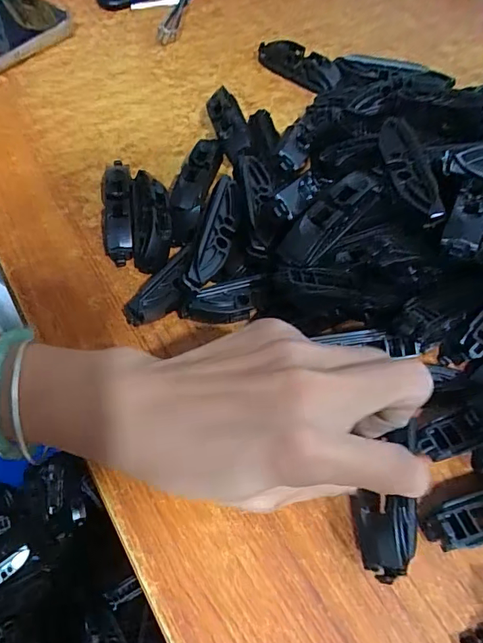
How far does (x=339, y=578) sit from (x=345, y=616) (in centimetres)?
1.4

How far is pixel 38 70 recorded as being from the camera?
39.1 centimetres

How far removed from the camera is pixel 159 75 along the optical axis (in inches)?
15.67

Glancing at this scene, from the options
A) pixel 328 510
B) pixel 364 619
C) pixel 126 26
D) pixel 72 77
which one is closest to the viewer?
pixel 364 619

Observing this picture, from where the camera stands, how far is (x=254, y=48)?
42.3cm

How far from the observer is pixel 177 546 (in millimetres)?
200

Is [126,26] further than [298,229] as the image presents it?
Yes

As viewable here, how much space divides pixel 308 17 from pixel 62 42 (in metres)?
0.22

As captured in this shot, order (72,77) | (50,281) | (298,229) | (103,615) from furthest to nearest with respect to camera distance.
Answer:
1. (103,615)
2. (72,77)
3. (50,281)
4. (298,229)

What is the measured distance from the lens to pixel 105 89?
0.38 m

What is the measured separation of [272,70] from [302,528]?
35.3 centimetres

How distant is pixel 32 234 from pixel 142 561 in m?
0.21

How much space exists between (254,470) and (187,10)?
439 mm

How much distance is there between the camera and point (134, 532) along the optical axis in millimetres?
202

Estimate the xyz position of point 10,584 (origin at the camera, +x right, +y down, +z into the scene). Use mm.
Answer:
(-261, 299, 474)

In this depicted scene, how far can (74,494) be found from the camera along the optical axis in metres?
0.55

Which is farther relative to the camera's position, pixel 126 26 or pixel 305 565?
pixel 126 26

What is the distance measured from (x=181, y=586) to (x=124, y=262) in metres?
0.18

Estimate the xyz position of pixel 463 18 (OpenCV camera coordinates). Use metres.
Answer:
(0.187, -0.261, 0.469)

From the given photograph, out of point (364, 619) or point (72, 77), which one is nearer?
point (364, 619)

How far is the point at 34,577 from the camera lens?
48.4cm

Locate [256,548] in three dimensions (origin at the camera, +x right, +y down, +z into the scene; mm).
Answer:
(6, 102, 205)

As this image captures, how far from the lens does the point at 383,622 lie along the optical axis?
0.20 metres
